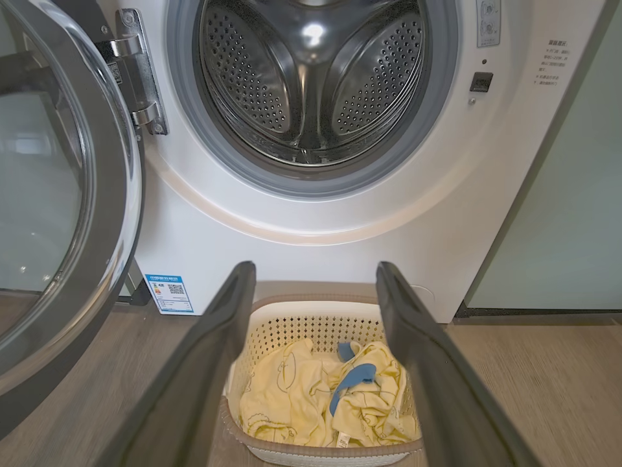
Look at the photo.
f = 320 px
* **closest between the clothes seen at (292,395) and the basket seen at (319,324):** the clothes
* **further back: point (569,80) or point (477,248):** point (477,248)
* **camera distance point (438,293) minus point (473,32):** 0.259 m
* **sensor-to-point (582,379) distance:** 0.591 m
